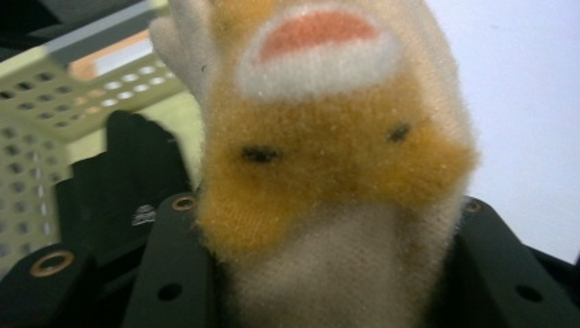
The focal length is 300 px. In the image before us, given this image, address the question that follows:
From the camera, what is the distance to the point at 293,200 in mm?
61

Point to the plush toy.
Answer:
(328, 170)

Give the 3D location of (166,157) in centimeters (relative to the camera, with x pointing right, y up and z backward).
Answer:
(-9.6, 0.5, -22.8)

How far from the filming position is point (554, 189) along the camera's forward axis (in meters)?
0.222

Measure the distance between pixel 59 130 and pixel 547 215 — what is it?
1.284ft

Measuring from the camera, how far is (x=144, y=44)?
0.907 feet

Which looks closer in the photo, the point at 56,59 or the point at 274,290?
the point at 274,290

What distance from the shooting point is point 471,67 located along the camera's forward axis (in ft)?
0.833

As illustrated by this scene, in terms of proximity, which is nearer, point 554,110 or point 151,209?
point 151,209

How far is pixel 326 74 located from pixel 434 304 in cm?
5.9

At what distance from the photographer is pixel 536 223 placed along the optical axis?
0.217 meters

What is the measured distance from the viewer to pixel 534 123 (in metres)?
0.236

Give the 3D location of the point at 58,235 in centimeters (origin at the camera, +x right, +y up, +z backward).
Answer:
(-17.1, -5.3, -21.7)

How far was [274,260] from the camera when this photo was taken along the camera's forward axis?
0.064 metres

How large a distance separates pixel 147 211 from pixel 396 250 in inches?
7.61

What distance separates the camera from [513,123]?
238 mm

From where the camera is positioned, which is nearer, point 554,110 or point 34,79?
point 34,79

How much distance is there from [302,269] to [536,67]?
295mm
